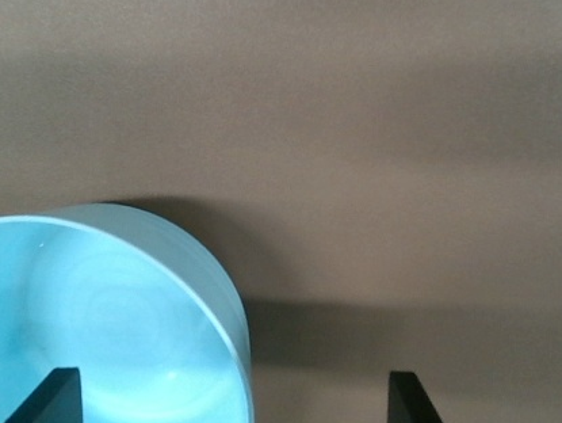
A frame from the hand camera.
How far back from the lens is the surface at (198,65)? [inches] Looks like 6.5 inches.
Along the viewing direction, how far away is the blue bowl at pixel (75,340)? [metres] About 0.207 metres.
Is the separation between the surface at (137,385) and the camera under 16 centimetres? no
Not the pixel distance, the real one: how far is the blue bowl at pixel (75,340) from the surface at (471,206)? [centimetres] Looks like 15.6 centimetres.
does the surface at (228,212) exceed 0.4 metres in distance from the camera no
